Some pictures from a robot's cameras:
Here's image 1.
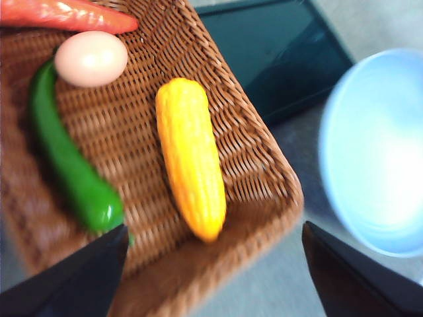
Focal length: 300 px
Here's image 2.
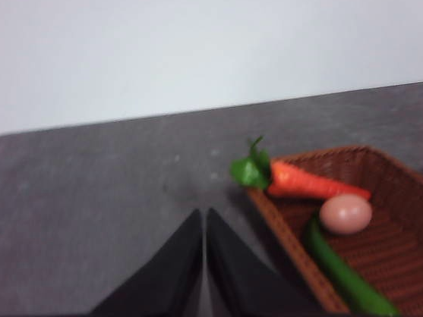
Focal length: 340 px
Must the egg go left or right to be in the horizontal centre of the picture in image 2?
left
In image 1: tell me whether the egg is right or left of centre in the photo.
left
